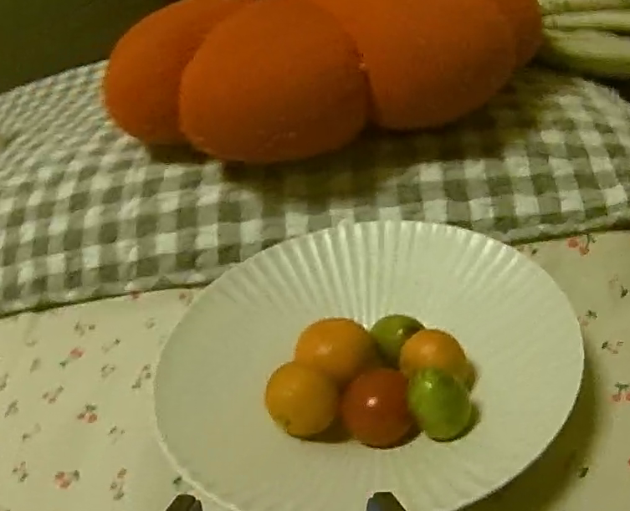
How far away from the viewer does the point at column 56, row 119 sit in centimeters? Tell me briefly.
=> 67.4 centimeters.
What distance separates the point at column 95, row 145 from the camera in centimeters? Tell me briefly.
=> 52.6 centimeters, roughly.
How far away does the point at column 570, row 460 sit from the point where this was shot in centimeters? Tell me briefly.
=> Around 26.2 centimeters.
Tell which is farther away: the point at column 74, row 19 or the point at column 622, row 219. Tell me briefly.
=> the point at column 74, row 19
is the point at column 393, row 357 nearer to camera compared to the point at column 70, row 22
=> Yes
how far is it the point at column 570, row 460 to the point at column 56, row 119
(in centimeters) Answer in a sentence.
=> I'd say 64.0 centimeters.
